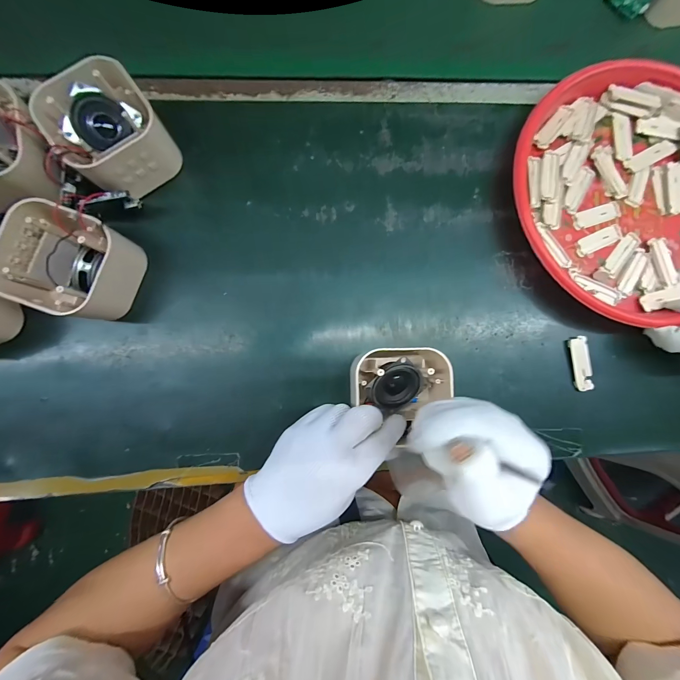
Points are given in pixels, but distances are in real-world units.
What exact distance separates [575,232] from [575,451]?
246 millimetres

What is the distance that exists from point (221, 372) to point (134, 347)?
9.3 cm

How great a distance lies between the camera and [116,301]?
290 mm

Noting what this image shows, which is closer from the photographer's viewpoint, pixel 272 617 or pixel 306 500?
pixel 272 617

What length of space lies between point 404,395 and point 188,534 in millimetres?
231

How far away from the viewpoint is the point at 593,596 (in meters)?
0.253

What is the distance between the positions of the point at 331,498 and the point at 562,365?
0.971 feet

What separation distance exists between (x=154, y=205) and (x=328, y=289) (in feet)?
0.676

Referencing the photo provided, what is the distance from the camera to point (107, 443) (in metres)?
0.304

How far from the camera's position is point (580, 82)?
0.339 m

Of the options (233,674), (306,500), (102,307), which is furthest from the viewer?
(102,307)

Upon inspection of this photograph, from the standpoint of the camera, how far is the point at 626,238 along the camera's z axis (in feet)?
1.129

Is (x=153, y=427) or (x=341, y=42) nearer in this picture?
(x=153, y=427)

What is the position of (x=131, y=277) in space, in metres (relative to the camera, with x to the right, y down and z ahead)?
(-0.205, -0.061, 0.297)

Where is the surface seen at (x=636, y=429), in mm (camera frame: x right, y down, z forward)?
(334, 101, 341)

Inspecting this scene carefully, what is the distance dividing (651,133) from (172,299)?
578mm

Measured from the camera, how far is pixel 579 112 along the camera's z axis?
345 millimetres

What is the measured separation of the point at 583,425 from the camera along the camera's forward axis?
1.114ft

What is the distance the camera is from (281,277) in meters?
0.329

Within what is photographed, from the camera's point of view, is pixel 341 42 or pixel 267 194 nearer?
pixel 267 194

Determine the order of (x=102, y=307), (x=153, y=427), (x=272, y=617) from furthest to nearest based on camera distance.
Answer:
1. (x=153, y=427)
2. (x=102, y=307)
3. (x=272, y=617)

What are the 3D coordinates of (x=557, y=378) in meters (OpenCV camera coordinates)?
(0.246, 0.044, 0.342)

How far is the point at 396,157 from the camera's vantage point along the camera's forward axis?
0.344 m
